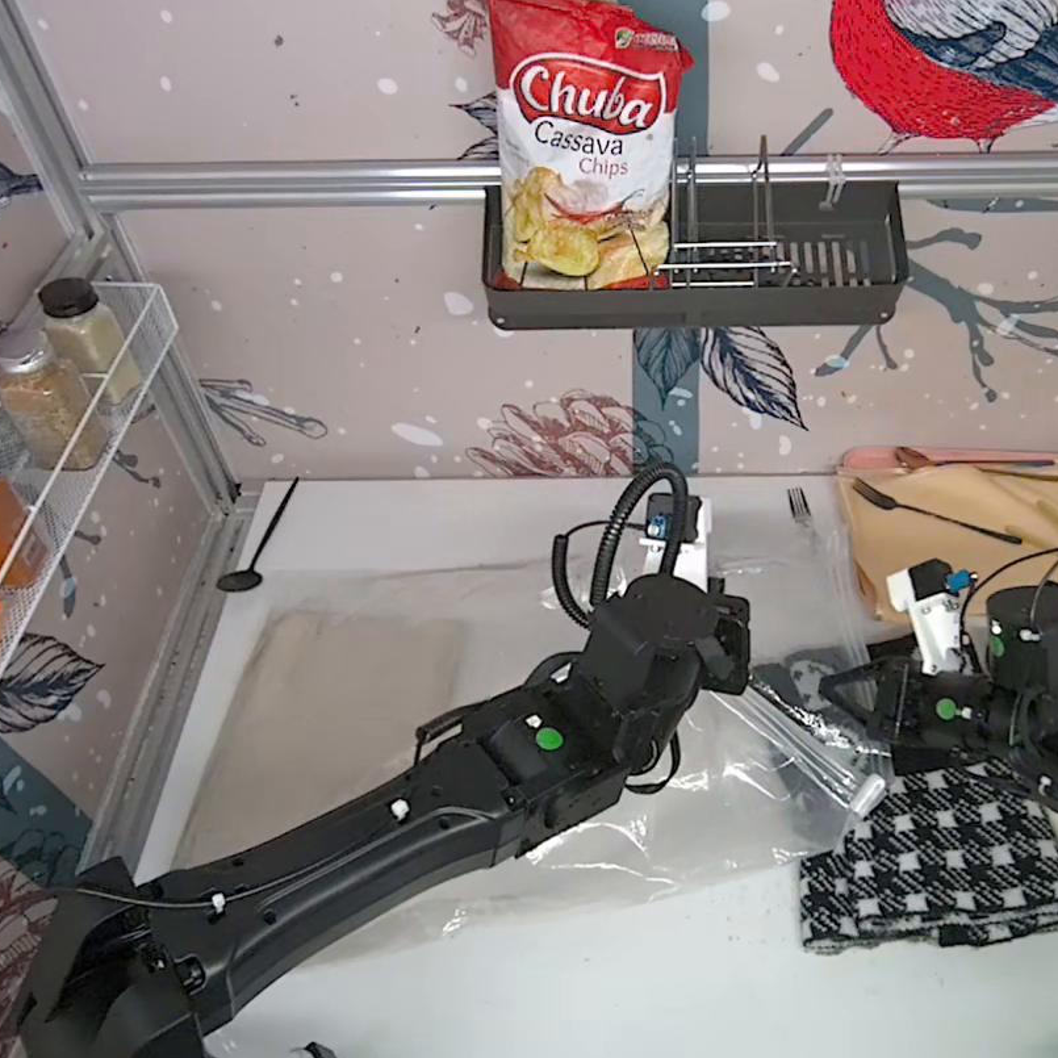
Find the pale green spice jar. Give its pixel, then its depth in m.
(86, 333), 0.820 m
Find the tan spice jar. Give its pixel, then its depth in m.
(49, 402), 0.763 m
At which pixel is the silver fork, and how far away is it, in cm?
(801, 507), 121.2 cm
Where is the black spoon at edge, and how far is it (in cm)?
(247, 581), 114.1 cm
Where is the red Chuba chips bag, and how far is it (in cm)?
(586, 88), 79.6 cm
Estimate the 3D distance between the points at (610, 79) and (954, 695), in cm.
56.5
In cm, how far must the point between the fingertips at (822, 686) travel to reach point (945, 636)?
11.7
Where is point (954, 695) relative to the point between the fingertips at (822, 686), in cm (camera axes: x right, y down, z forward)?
7.9, -0.7, -10.3
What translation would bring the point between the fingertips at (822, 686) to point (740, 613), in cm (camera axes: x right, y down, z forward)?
-9.0, -7.3, -17.1
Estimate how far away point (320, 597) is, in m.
1.10
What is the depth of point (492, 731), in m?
0.55
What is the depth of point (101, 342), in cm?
83.6
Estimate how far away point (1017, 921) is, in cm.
83.7
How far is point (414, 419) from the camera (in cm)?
122.7
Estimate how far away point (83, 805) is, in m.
0.98
